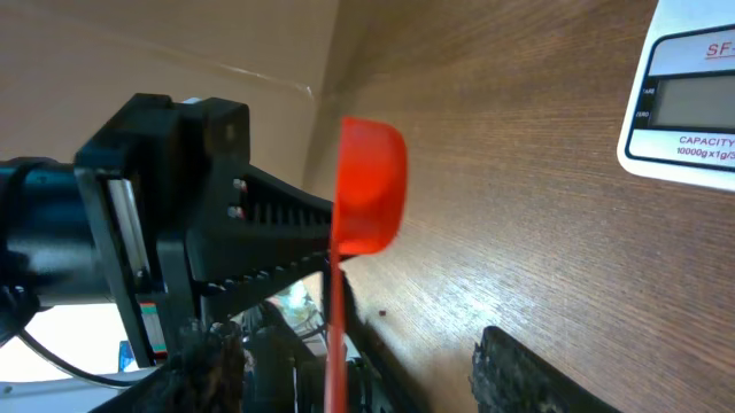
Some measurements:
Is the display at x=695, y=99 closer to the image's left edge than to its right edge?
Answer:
no
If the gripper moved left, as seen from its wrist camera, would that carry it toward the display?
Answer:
no
